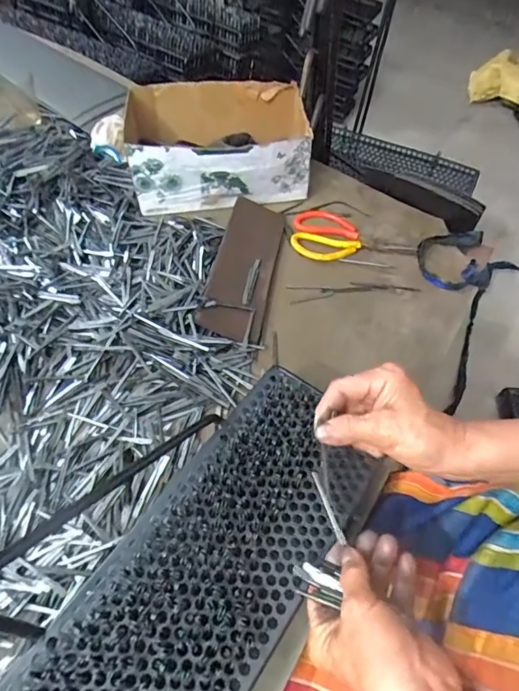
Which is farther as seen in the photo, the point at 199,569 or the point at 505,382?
the point at 505,382

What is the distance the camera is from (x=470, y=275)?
63.5cm

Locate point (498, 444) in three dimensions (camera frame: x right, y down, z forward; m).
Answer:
(0.175, 0.073, 0.327)

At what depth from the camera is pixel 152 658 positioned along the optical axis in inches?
12.84

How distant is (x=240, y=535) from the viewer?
1.246 ft

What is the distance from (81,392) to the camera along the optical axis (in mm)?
524

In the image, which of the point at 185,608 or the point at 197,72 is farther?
the point at 197,72

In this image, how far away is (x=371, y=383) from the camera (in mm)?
354

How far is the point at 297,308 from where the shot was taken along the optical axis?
2.036 feet

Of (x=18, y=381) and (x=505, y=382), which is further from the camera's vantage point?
(x=505, y=382)

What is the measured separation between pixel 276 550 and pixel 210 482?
0.080 metres

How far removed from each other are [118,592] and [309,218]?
574mm

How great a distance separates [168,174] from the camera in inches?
26.75

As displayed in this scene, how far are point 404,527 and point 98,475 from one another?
1.024ft

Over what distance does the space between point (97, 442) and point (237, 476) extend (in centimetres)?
17.3

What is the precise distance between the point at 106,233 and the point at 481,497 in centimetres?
60.6

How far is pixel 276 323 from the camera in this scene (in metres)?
0.601

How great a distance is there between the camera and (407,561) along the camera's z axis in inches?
13.56

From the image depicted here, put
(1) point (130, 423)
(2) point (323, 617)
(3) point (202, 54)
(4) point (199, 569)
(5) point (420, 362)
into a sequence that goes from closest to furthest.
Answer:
(2) point (323, 617)
(4) point (199, 569)
(1) point (130, 423)
(5) point (420, 362)
(3) point (202, 54)

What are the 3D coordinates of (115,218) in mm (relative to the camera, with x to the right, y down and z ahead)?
(-227, -201, 706)

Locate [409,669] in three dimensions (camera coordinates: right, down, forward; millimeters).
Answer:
(88, 190, 262)

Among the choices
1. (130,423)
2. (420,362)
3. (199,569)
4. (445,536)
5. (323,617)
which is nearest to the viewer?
(323,617)

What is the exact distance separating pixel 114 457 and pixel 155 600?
160 mm
